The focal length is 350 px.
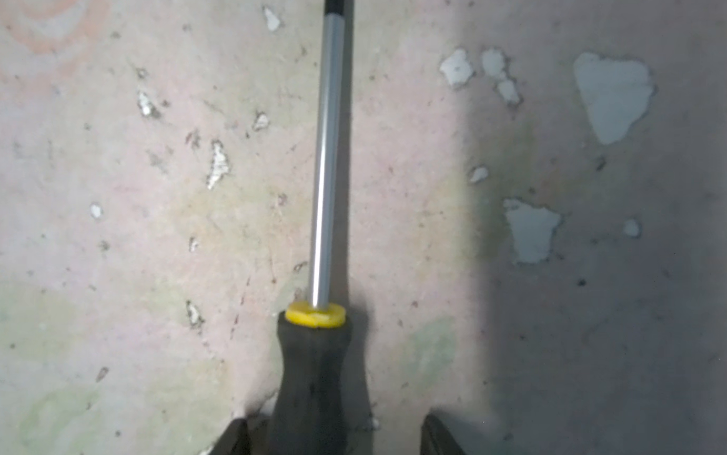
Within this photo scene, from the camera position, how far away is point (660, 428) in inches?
4.14

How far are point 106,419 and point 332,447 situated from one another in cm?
6.3

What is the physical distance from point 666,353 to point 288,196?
10.6cm

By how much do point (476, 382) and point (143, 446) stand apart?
92 millimetres

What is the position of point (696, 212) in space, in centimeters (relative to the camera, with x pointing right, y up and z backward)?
(8.2, 0.4, -9.9)

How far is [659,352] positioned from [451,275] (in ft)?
0.192

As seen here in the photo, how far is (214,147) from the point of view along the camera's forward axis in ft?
0.276

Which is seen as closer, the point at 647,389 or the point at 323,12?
the point at 323,12

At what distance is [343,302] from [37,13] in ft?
0.325

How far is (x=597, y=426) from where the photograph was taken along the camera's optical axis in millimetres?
103

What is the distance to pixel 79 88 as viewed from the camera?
79 millimetres

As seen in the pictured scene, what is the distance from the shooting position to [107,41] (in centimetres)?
7.9

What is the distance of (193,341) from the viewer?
89 millimetres

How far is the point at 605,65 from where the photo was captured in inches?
3.61

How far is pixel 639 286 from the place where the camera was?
10.0cm

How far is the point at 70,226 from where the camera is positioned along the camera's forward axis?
0.083m

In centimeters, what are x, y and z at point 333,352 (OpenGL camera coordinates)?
(-0.7, -2.8, -8.4)

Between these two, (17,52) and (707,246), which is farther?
(707,246)

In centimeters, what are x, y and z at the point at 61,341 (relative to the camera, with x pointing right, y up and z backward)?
(-8.1, -2.8, -8.6)

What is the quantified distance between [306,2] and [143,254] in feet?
0.233
